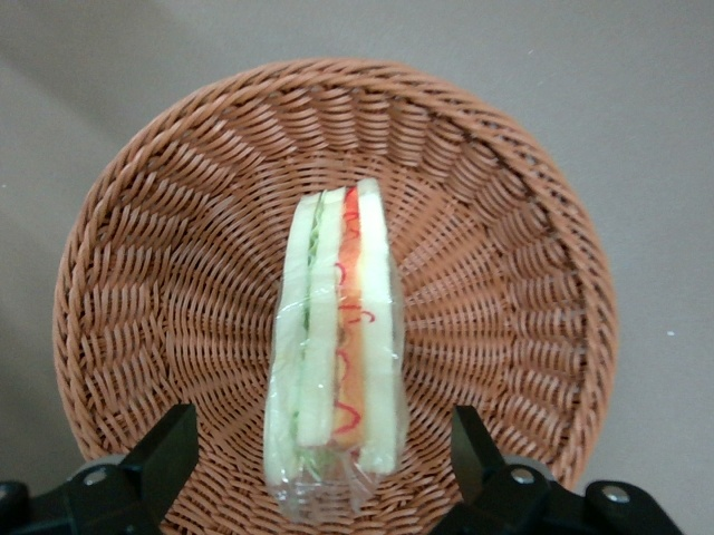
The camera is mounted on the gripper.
> On which side, left or right, of the fingers is the basket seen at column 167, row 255?
For alignment with the basket, the direction of travel is left.
> How far away is the sandwich from the hand's fingertips, in metres?
The sandwich is located 0.025 m from the end effector's fingertips.
> Report the distance the basket lies ahead of the fingertips along the gripper's heading. Give it in metres.
Only counting the approach direction, the basket is forward of the fingertip plane by 0.108 m.
> In the gripper frame, what's the up/down move from the current aim to the basket, in metres?
The gripper-frame vertical offset from the gripper line to the basket comes out to 0.046 m up.
